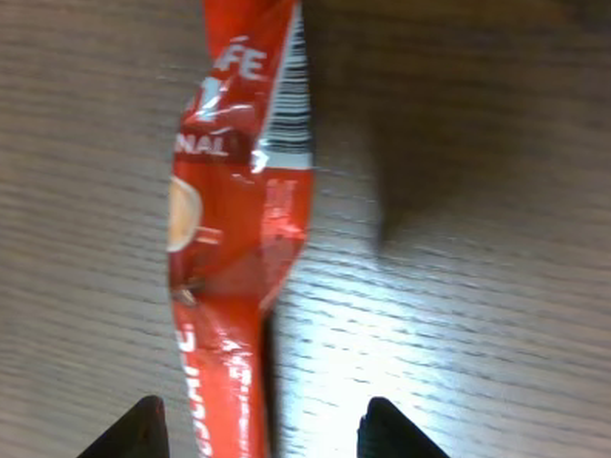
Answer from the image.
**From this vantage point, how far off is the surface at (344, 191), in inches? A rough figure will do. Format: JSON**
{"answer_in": 5}

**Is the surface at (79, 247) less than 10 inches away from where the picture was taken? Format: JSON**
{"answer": true}

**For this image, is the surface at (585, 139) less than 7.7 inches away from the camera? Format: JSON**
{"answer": true}

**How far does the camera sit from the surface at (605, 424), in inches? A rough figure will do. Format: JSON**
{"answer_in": 5}

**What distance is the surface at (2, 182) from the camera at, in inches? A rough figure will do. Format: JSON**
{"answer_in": 5}

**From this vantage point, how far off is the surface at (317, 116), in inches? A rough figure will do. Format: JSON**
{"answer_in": 4}

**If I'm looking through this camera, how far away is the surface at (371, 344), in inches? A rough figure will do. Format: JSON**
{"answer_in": 5}

